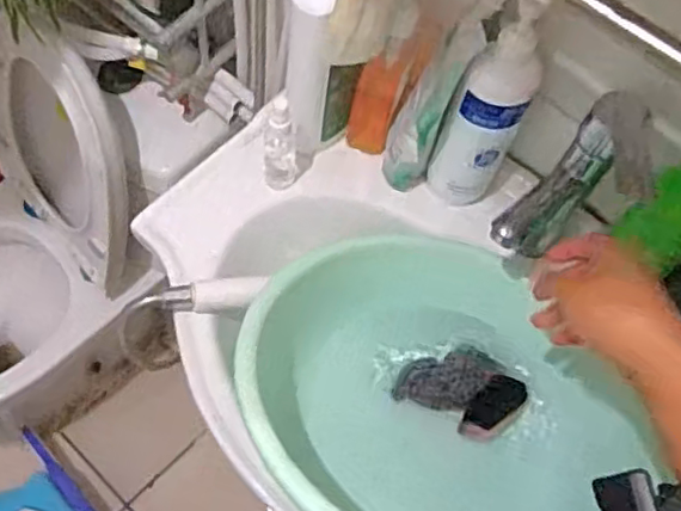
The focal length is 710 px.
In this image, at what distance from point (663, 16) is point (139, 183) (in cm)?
71.6

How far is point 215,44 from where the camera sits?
1007 millimetres

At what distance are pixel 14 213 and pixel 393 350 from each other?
2.763 ft

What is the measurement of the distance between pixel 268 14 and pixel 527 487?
599 mm

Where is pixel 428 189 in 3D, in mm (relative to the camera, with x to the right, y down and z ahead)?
(86, -65, 787)

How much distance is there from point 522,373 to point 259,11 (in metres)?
0.514

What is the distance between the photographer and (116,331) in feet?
5.038

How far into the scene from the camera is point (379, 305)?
0.752 meters

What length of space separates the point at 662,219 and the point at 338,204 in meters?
0.293

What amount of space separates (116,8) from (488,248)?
1.805ft

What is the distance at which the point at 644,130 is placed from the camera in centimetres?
64.3

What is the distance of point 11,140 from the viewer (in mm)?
1142

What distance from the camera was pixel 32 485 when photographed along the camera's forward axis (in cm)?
125.7

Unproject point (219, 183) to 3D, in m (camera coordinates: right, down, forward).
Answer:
(-0.134, -0.075, 0.761)

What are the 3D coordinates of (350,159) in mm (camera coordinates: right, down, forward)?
(5, -100, 797)

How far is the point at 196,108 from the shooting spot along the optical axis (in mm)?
1039

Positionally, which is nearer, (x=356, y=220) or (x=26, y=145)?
(x=356, y=220)

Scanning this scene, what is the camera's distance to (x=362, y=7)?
61.4cm

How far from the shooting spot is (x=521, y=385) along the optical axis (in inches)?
28.68
